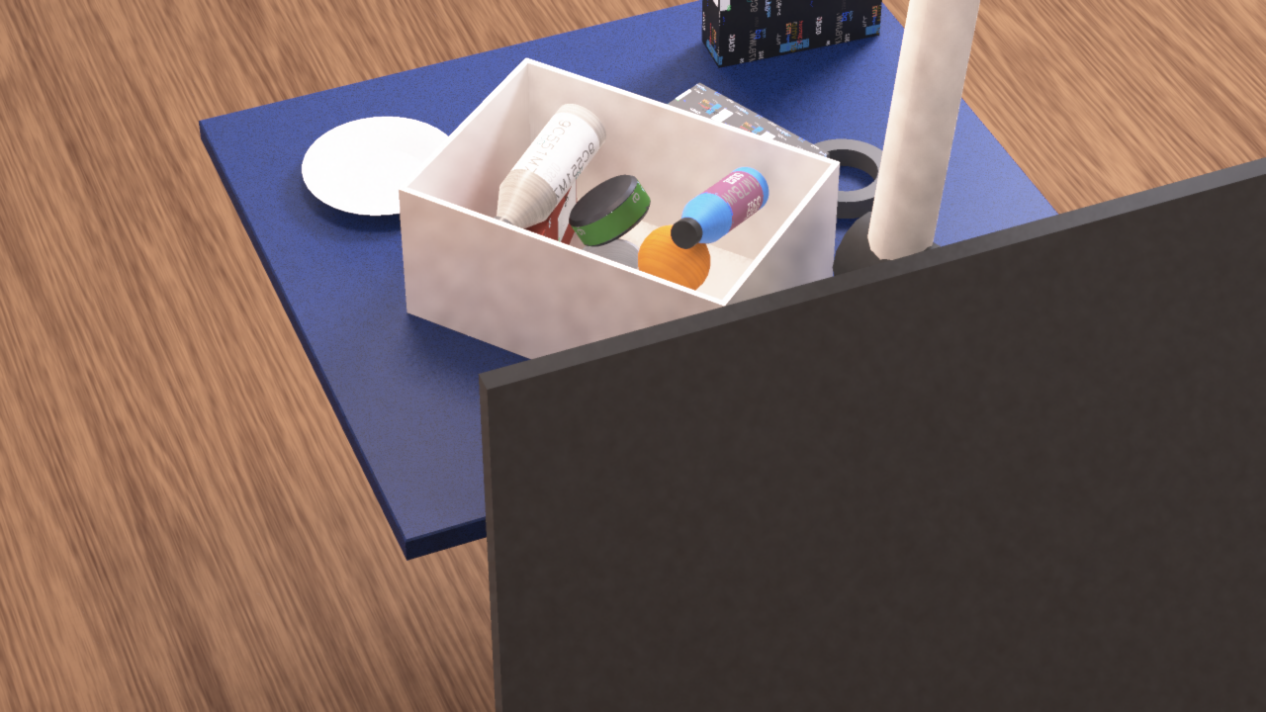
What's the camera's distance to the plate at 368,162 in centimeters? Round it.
319 cm

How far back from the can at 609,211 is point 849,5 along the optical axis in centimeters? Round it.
44 cm

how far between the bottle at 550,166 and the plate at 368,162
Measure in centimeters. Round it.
34 cm

